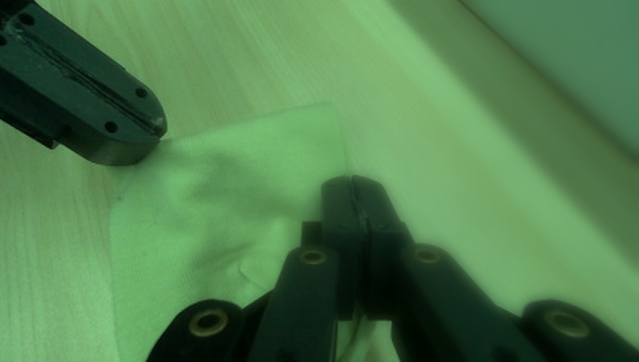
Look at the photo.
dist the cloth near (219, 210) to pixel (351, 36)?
Approximately 4.6 in.
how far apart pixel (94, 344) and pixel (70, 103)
My estimate is 3.4 in.
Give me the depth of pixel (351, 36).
Around 6.5 in.
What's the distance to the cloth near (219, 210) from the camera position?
It's roughly 3.7 in from the lens.
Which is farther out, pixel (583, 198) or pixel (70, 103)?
Pixel (583, 198) sits farther back.
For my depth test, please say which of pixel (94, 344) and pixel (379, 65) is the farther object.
pixel (379, 65)
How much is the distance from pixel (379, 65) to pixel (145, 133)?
roughly 4.3 in
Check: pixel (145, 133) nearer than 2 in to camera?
no
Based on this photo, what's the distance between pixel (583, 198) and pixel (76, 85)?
Roughly 6.7 in.
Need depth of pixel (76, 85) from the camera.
Close to 3.2 in.
